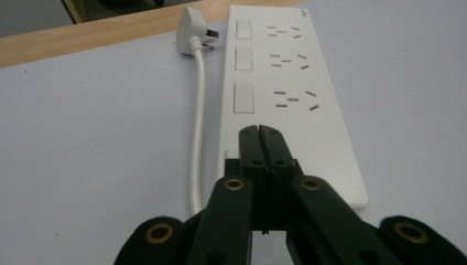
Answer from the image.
Which of the plug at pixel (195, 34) or the power strip sits with a smaller gap to the image's lower border?
the power strip
Which horizontal direction in the image must a gripper holding the plug go to deliver it to the power strip, right or left?
right
If a sheet slid horizontally across the camera's lens and covered the plug before the power strip, which side did it come in from, left or right?
left
If the photo were a map with north at the top, would the switch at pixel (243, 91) be south of the plug?
yes
